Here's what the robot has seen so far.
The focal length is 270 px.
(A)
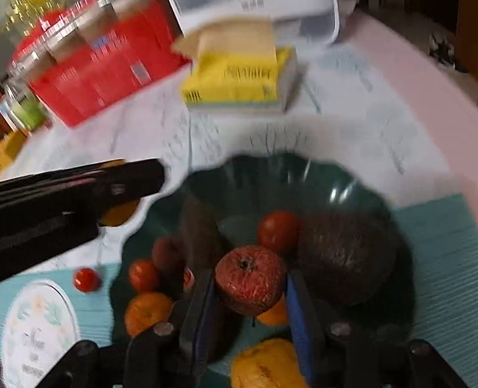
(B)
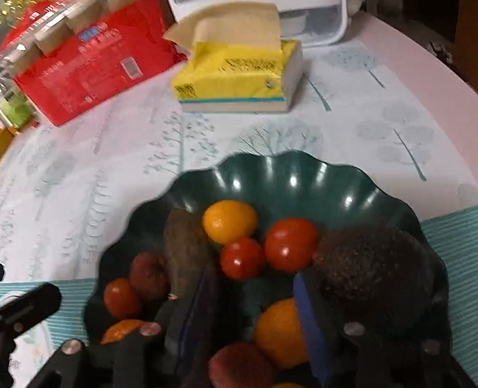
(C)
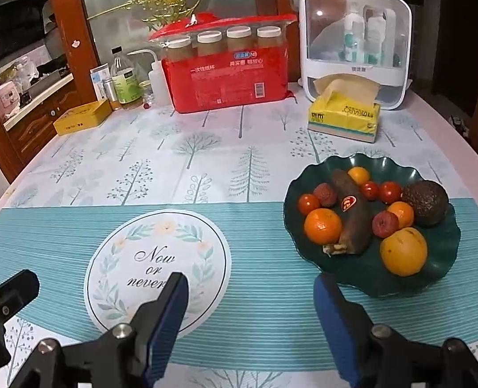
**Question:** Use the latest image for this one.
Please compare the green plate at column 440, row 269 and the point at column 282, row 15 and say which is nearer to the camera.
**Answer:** green plate at column 440, row 269

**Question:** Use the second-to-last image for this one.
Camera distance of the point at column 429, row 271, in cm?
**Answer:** 10.1

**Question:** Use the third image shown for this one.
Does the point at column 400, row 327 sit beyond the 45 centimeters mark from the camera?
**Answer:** no

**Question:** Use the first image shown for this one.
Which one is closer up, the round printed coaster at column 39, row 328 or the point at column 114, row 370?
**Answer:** point at column 114, row 370

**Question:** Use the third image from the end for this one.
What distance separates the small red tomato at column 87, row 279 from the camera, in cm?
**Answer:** 23.2

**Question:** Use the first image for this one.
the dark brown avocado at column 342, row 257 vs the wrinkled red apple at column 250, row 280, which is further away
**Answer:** dark brown avocado

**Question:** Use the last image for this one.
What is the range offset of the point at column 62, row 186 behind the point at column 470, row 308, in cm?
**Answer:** 28.2

